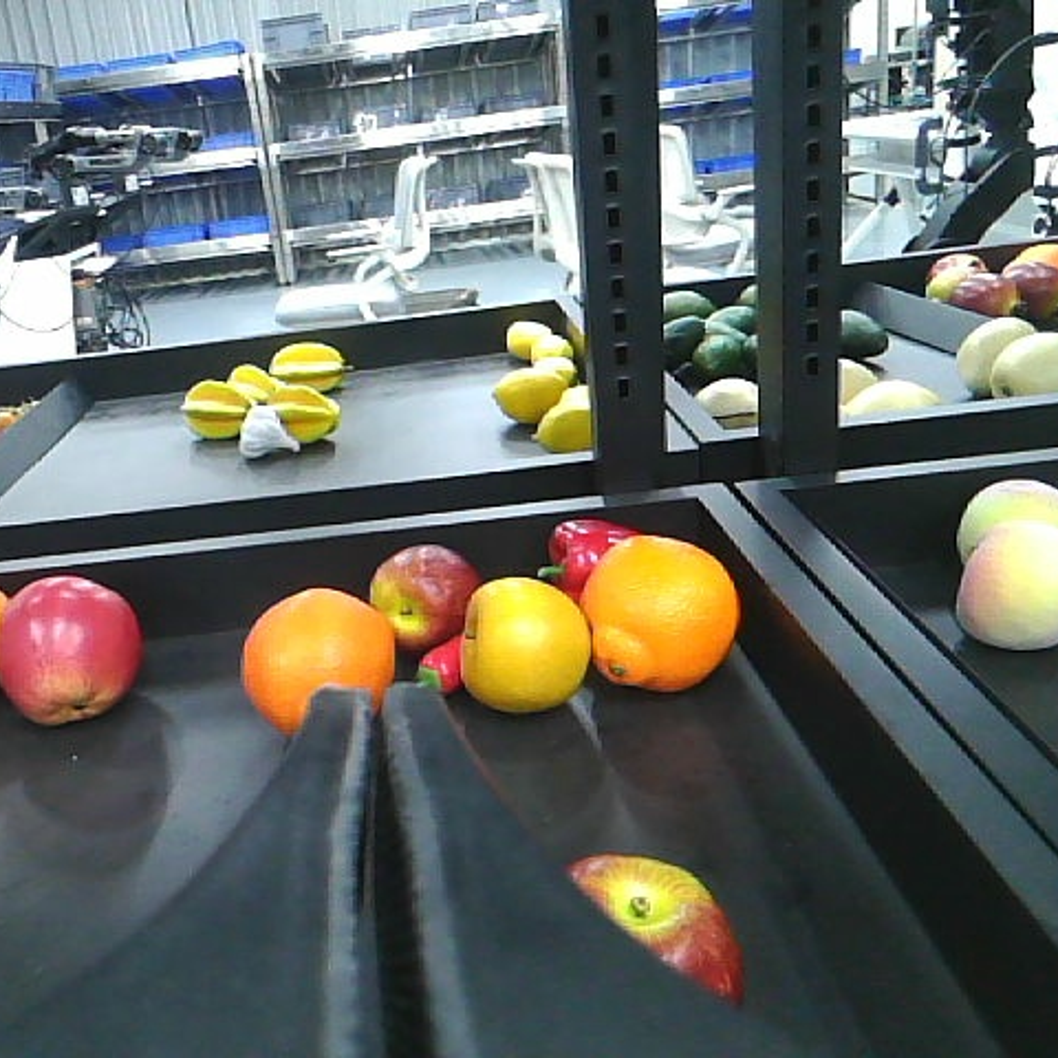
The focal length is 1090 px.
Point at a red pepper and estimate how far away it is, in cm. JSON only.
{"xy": [580, 541], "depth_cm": 75.6}
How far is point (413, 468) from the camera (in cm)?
114.3
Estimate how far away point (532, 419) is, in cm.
122.6
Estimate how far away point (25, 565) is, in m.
0.833
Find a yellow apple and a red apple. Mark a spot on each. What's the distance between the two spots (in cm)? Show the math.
Yellow apple: at (525, 640), depth ≈ 63.7 cm
Red apple: at (668, 918), depth ≈ 39.2 cm
Gap in the image plane ≈ 6.7 cm
Depth gap = 63.7 - 39.2 = 24.5 cm
Straight-line distance = sqrt(gap in the image plane^2 + depth gap^2) = sqrt(6.7^2 + 24.5^2) = 25.4 cm
